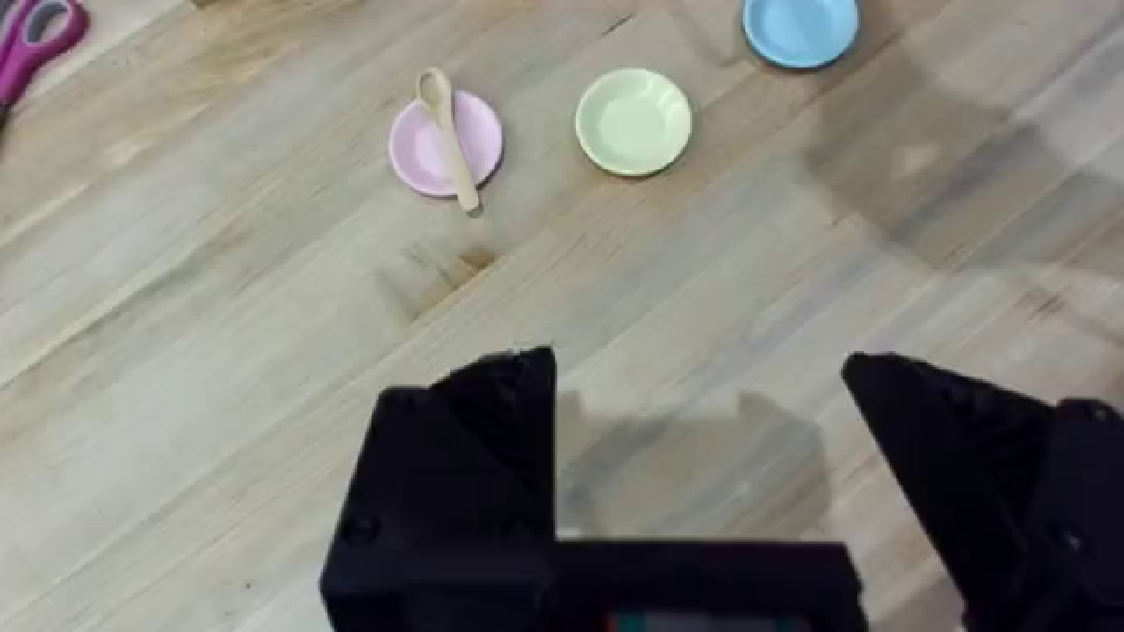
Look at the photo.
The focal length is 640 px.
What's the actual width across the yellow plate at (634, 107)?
7.8 cm.
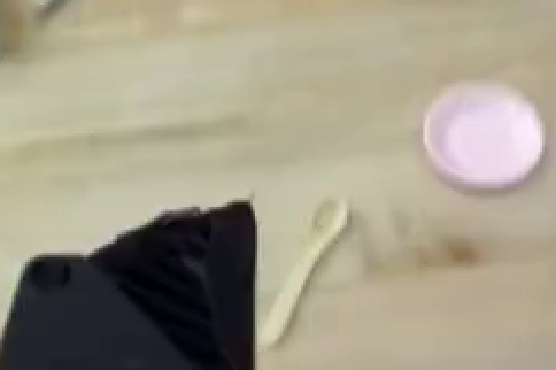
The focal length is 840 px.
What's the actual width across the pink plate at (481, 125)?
7.9 cm.
